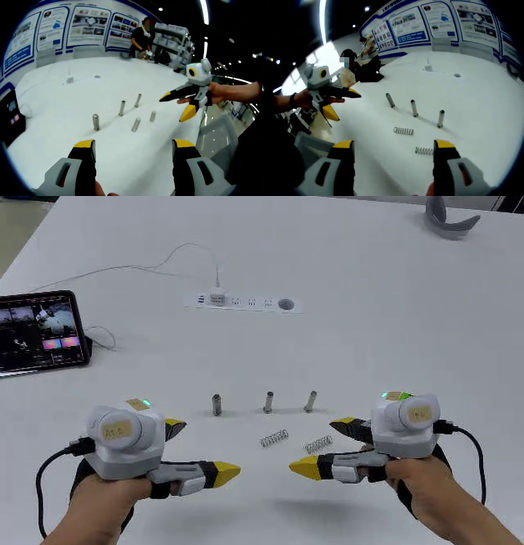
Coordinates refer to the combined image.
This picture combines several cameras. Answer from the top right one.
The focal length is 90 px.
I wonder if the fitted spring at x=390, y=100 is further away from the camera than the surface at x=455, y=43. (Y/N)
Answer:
N
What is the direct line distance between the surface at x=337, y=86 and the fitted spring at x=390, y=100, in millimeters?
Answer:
Around 185 millimeters.
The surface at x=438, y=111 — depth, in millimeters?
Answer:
I'd say 231 millimeters.
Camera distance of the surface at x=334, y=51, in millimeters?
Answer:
It's roughly 2842 millimeters from the lens.
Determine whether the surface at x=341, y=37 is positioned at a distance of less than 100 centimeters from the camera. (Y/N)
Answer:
N
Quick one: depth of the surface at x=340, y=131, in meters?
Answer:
About 0.288 meters.
